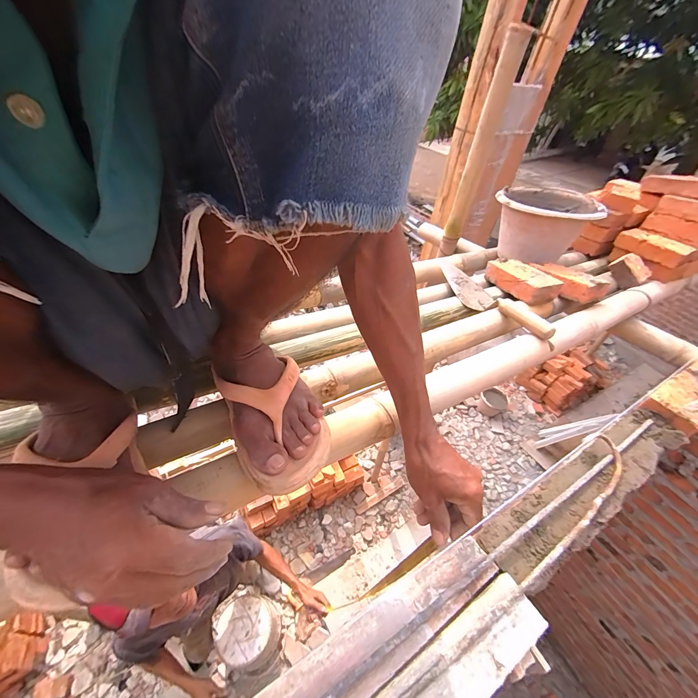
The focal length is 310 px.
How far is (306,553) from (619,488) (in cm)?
202.4

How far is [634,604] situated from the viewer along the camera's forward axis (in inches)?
50.74

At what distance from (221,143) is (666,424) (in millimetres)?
775

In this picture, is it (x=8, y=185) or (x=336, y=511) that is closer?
(x=8, y=185)

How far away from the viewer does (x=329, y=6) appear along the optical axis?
0.090 meters

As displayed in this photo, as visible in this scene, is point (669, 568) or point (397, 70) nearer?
point (397, 70)

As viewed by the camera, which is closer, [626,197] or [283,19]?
[283,19]

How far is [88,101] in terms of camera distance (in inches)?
5.00

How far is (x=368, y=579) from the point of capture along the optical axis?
6.283ft

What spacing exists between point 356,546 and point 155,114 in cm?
239.8

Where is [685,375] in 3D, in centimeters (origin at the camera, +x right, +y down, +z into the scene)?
(67.2, 5.3, 61.8)

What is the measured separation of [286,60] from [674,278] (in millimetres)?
1146

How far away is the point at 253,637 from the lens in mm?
1445

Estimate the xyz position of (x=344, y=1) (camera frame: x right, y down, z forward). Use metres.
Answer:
(-0.001, -0.101, 0.090)

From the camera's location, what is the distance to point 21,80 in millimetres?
126

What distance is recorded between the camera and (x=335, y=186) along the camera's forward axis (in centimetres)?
12.1

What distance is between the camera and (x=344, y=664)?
1.003ft

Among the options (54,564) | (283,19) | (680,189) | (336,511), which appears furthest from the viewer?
(336,511)

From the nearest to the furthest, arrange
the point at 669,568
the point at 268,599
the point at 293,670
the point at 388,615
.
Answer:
the point at 293,670 → the point at 388,615 → the point at 669,568 → the point at 268,599

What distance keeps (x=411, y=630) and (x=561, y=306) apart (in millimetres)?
700

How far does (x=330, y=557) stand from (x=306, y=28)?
241.0 centimetres

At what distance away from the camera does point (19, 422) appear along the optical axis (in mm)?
387

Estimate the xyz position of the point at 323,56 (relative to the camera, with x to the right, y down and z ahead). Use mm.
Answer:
(-8, -91, 97)
